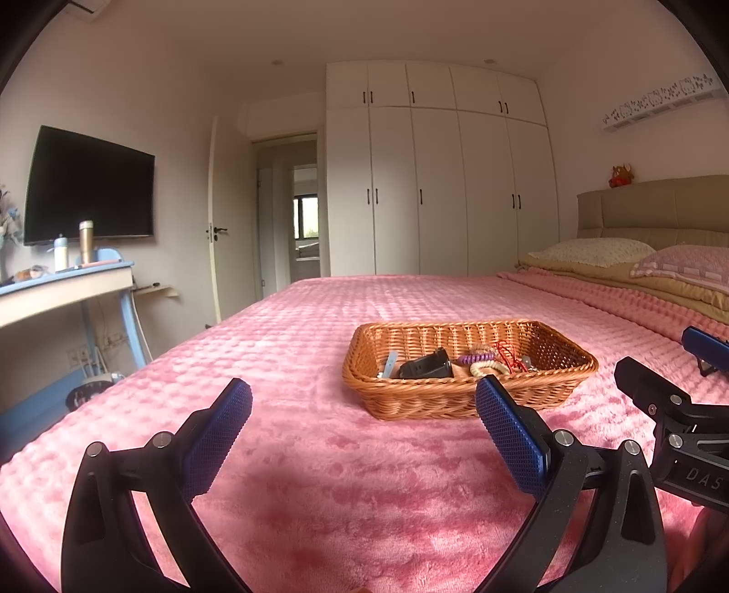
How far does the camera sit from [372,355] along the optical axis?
392 mm

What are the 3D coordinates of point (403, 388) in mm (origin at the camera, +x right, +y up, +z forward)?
(34, -76, 236)

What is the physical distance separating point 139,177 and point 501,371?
1.97 metres

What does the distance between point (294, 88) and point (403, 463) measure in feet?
10.29

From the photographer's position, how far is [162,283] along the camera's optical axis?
1.56 metres

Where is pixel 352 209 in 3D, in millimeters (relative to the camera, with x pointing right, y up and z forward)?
(-95, 729, 2140)

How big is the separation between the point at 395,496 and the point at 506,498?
0.283 ft

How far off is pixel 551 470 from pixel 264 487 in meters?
0.20

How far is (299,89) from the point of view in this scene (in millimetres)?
2208

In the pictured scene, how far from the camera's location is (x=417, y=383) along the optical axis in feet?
0.79

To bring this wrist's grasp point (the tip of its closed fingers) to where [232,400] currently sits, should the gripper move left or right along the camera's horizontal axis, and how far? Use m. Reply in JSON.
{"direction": "left", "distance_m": 0.047}

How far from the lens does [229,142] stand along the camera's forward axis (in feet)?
6.95

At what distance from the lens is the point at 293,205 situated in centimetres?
398.1

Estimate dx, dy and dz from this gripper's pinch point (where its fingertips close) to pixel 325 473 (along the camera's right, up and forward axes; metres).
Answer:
(-0.032, -0.106, 0.068)

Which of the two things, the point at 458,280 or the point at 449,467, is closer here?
the point at 449,467

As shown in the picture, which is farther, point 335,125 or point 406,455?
point 335,125

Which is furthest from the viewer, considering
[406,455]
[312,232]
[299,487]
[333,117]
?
[312,232]

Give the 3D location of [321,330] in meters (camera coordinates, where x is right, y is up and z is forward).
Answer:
(-0.090, -0.060, 0.584)

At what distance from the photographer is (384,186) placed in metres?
2.10

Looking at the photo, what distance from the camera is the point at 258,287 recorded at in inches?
122.33

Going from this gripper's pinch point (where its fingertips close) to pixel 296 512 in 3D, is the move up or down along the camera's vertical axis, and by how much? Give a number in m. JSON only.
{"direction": "down", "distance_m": 0.116}

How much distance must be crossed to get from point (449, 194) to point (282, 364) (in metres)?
2.11

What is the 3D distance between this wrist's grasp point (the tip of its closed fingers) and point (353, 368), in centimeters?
14.8

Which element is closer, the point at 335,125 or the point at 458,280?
the point at 458,280

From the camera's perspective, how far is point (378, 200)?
2.12 metres

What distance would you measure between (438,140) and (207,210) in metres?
2.01

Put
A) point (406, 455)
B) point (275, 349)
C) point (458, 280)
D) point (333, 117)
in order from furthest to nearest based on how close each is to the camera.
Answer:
point (333, 117)
point (458, 280)
point (275, 349)
point (406, 455)
